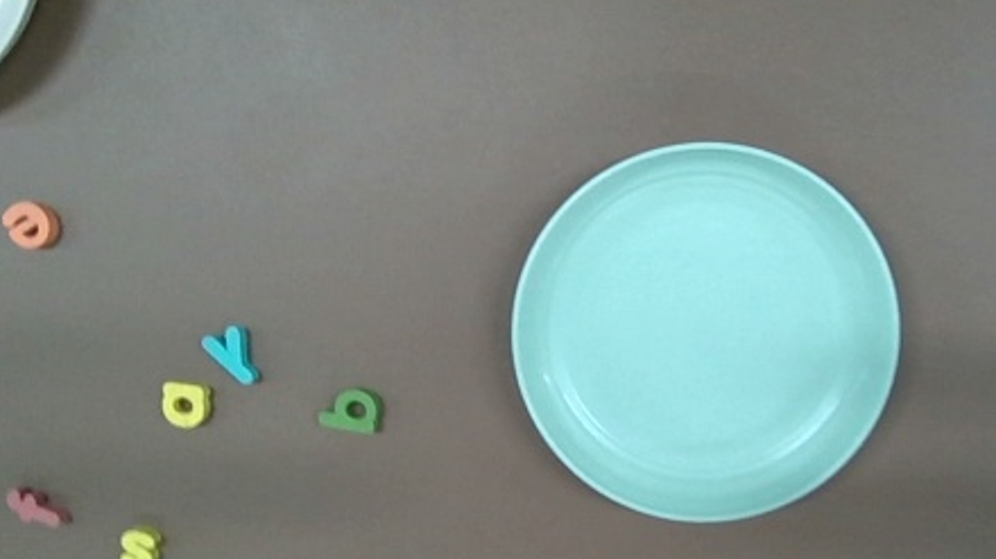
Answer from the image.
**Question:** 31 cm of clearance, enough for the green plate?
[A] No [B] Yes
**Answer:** B

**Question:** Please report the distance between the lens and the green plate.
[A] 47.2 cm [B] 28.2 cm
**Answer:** A

